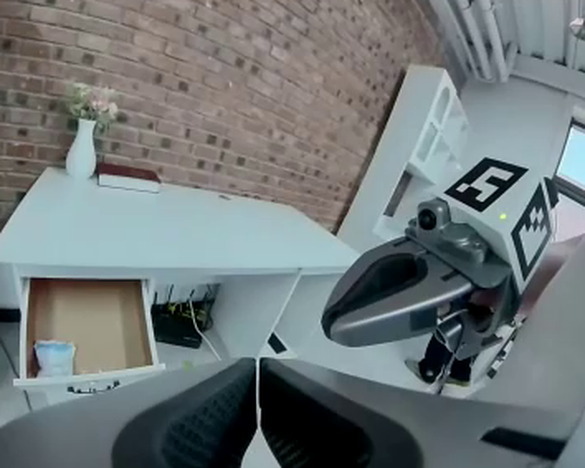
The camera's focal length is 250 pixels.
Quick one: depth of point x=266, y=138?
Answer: 4.2 ft
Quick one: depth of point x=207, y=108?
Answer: 3.3 ft
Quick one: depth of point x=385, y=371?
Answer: 5.6 ft
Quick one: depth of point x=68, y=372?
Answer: 1.4 ft
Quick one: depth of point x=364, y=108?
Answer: 5.2 ft
